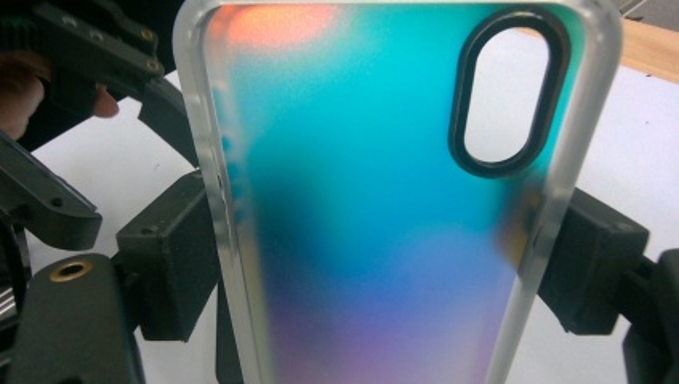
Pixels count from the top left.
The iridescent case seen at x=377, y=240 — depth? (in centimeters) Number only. 8.6
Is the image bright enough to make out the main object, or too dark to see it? Bright enough
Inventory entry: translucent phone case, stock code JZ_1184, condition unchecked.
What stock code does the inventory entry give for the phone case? The stock code given for the phone case is JZ_1184.
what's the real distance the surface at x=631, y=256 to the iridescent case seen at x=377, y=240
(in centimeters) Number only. 5.3
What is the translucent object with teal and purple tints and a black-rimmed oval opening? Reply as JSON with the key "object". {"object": "phone case"}
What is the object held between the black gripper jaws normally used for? Protecting a phone
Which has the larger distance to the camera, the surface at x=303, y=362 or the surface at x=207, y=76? surface at x=303, y=362
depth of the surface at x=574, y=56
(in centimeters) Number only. 6.5
